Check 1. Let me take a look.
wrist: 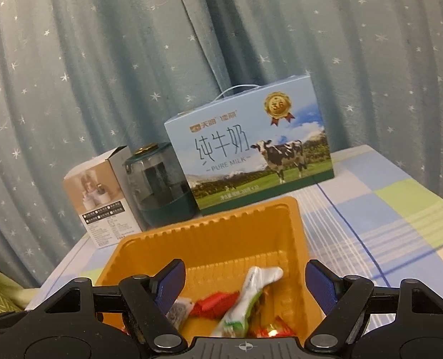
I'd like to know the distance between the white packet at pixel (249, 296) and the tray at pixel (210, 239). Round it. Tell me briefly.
My estimate is 12 cm.
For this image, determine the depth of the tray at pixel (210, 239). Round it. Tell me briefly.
36 cm, roughly.
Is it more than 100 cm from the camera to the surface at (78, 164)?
no
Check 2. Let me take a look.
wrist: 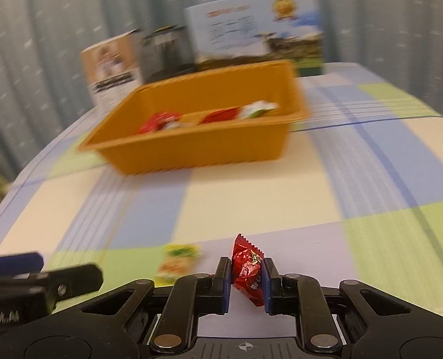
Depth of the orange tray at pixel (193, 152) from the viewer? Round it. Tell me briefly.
Around 30 cm.
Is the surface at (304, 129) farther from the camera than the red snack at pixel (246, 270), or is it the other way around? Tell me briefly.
The surface at (304, 129) is the more distant one.
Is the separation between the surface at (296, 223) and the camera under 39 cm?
yes
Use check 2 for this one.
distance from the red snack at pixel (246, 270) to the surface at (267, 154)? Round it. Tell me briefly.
Somewhere around 18 cm.
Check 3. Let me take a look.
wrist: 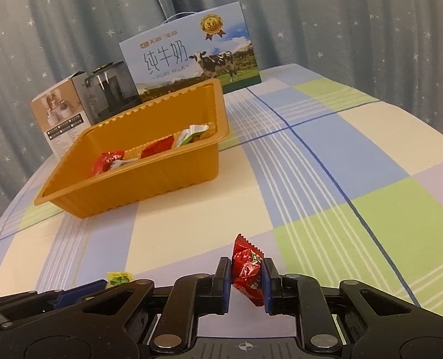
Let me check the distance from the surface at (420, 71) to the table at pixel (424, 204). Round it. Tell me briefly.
I get 95 cm.
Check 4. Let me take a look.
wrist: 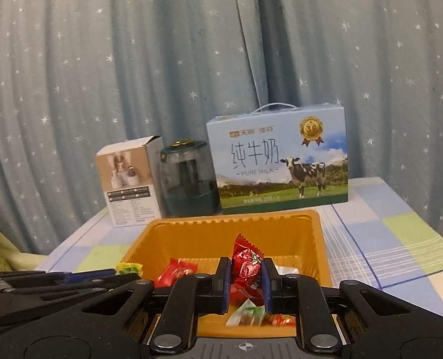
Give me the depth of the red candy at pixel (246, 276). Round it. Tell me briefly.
Estimated at 13 cm.
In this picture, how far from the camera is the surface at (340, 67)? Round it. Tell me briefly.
Looks like 62 cm.
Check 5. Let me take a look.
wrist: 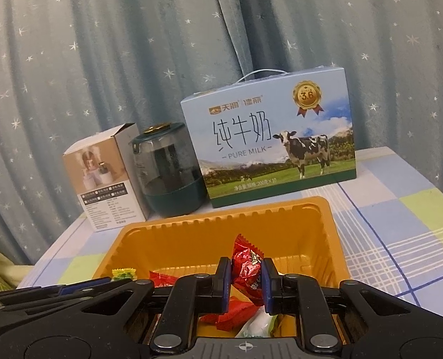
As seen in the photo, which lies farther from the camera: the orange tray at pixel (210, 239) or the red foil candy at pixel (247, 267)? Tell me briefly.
My answer is the orange tray.
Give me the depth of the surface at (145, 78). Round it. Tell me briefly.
Looks like 65 cm.
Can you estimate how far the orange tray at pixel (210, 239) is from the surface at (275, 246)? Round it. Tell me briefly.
My estimate is 8 cm.
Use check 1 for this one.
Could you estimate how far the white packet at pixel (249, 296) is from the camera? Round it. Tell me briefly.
About 26 cm.
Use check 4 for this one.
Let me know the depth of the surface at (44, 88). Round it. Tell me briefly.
76 cm, roughly.
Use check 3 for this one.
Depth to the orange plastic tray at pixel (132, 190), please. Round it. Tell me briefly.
Its depth is about 31 cm.
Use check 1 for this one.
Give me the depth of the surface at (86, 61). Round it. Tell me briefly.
Roughly 62 cm from the viewpoint.
